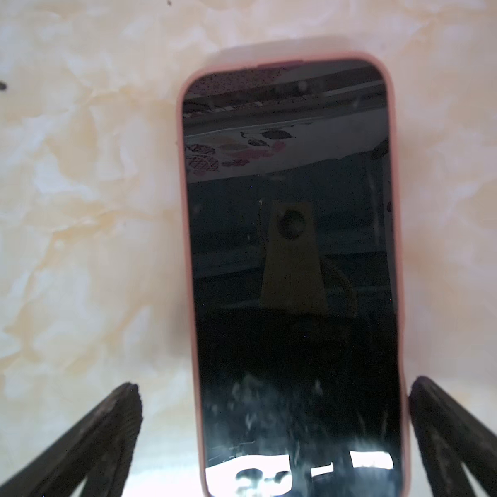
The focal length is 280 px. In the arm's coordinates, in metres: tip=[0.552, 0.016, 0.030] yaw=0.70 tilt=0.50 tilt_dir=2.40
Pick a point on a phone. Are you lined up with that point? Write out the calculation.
Phone: pixel (289, 168)
Going straight down, the gripper lands at: (271, 387)
Error right in the picture: about 0.007 m
Error up in the picture: about 0.072 m
Picture right, in the arm's axes = (cos(yaw), sin(yaw)) = (cos(0.70), sin(0.70)) = (0.765, 0.644)
Picture up, in the arm's axes = (-sin(yaw), cos(yaw)) = (-0.644, 0.765)
Move = error right * picture right + error up * picture up = 0.007 * (0.765, 0.644) + 0.072 * (-0.644, 0.765) = (-0.041, 0.060) m
New position = tip + move = (0.552, 0.016) + (-0.041, 0.060) = (0.511, 0.076) m
Length of the move = sqrt((-0.041)^2 + 0.060^2) = 0.073 m
Lined up (within 0.02 m)? 0.073 >= 0.02, so no
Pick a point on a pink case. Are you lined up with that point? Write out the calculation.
Pink case: pixel (308, 50)
Going straight down, the gripper lands at: (271, 387)
Error right in the picture: about 0.014 m
Error up in the picture: about 0.116 m
Picture right, in the arm's axes = (cos(yaw), sin(yaw)) = (cos(0.70), sin(0.70)) = (0.765, 0.644)
Picture up, in the arm's axes = (-sin(yaw), cos(yaw)) = (-0.644, 0.765)
Move = error right * picture right + error up * picture up = 0.014 * (0.765, 0.644) + 0.116 * (-0.644, 0.765) = (-0.064, 0.098) m
New position = tip + move = (0.552, 0.016) + (-0.064, 0.098) = (0.488, 0.114) m
Length of the move = sqrt((-0.064)^2 + 0.098^2) = 0.117 m
Lined up (within 0.02 m)? 0.117 >= 0.02, so no
